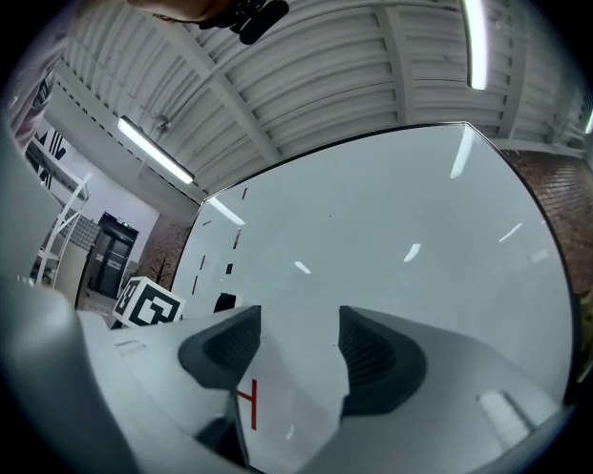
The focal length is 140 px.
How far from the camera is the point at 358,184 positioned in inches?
12.23

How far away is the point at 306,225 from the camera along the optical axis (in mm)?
324

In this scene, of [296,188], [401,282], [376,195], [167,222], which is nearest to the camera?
[401,282]

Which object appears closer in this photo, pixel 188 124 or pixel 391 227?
pixel 391 227

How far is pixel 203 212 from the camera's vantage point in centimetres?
63.8

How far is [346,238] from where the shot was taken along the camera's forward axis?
0.877 ft

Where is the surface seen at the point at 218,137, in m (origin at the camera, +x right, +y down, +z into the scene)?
(-0.965, -1.220, 1.438)

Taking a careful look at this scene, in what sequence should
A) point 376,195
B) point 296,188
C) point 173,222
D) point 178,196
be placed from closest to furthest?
point 376,195, point 296,188, point 178,196, point 173,222

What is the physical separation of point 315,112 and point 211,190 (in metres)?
2.033

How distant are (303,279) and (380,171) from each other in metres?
0.307

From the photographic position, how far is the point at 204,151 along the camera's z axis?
157.7 cm

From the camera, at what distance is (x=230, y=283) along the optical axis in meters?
0.346

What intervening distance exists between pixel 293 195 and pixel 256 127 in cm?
144.6

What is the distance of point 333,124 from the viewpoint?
130.6 cm

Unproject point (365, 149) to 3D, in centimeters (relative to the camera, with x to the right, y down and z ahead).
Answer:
(19.8, -25.3, 35.4)

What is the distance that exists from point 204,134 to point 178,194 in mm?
1392

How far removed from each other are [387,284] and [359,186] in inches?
8.68

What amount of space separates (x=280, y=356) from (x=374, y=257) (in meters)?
0.243

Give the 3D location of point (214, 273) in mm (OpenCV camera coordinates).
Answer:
(-246, 109, 393)

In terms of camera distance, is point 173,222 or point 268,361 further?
point 173,222

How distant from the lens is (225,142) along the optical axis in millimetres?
1508

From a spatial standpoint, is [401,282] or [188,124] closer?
[401,282]

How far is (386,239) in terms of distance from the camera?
0.757ft
